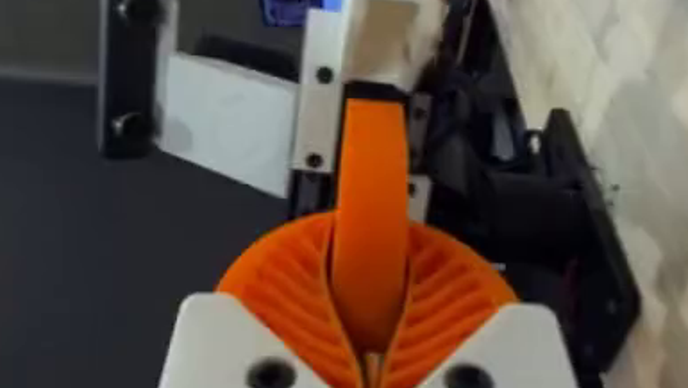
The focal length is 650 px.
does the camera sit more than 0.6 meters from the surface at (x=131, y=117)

No.

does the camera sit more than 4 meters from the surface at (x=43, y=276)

No.

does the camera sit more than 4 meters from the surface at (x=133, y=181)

No.

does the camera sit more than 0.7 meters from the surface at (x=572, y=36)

No.

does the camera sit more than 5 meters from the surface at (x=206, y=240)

No.

